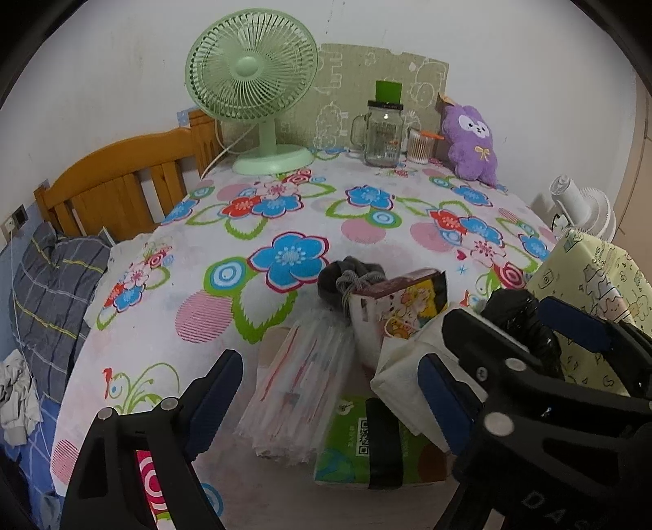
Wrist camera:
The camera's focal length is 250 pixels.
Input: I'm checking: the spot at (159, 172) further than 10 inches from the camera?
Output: yep
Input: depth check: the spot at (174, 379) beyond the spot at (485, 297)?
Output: nope
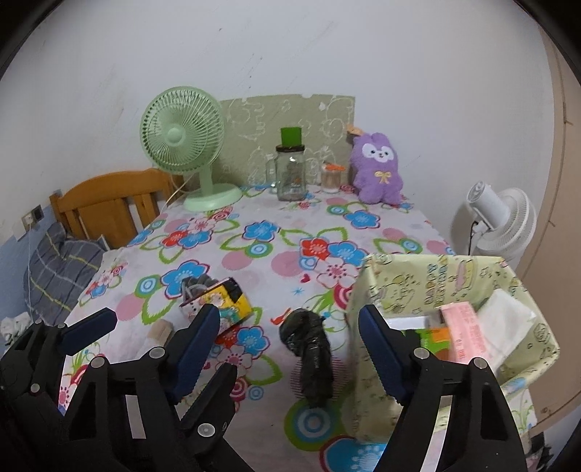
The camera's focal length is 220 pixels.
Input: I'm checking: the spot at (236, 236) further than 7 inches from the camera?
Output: yep
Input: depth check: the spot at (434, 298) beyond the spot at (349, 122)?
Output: nope
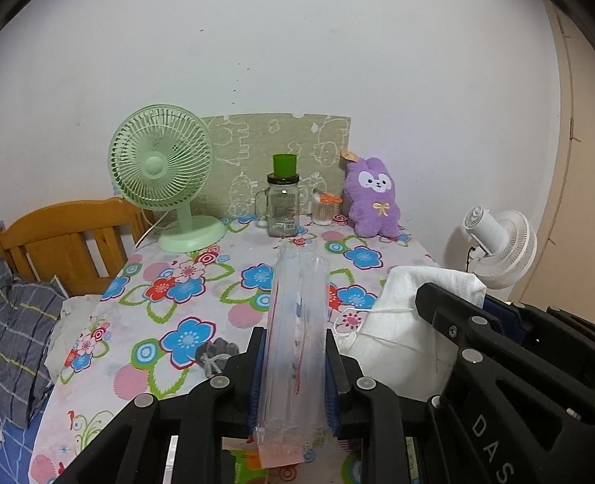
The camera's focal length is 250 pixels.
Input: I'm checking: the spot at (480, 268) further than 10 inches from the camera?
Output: yep
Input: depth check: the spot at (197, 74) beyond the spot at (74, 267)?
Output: nope
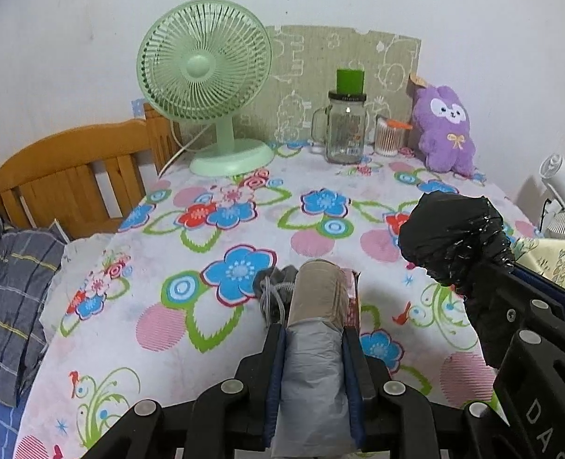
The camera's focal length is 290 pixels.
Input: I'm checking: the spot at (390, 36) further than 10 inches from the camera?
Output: yep
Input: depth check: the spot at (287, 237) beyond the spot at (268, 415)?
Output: yep
